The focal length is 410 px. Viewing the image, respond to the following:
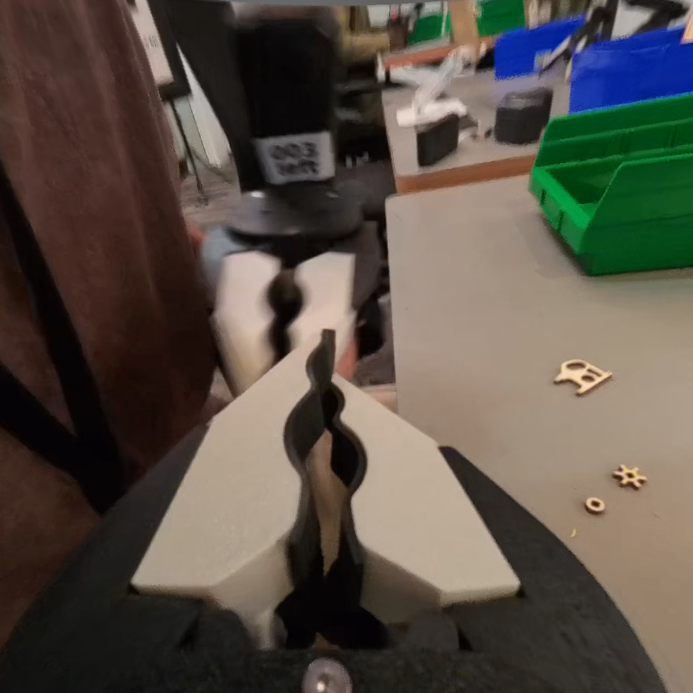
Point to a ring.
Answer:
[594,505]

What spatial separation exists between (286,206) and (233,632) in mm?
214

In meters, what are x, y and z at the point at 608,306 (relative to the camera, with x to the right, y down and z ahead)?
(0.230, -0.030, 0.377)

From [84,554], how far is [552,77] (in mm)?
1599

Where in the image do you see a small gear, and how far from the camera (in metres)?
[629,477], 0.234 metres

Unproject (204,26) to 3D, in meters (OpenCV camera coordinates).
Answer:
(-0.361, -0.790, 1.156)

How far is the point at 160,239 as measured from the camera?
0.253 meters

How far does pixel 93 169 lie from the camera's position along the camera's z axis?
205mm

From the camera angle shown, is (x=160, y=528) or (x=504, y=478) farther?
(x=504, y=478)

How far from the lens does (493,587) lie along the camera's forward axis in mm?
60

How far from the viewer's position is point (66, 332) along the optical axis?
0.157 m

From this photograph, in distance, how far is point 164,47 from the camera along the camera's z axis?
0.580 meters

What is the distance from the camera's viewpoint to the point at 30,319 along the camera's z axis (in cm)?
14.7

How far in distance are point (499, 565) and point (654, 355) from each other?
1.068ft

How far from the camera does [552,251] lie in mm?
478

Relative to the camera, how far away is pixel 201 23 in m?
1.148

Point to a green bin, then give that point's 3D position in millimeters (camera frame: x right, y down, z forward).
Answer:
(684, 195), at (276, -118, 366)

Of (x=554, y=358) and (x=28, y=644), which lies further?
(x=554, y=358)

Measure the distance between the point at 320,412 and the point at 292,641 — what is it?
0.145m

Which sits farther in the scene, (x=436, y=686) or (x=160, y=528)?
(x=160, y=528)
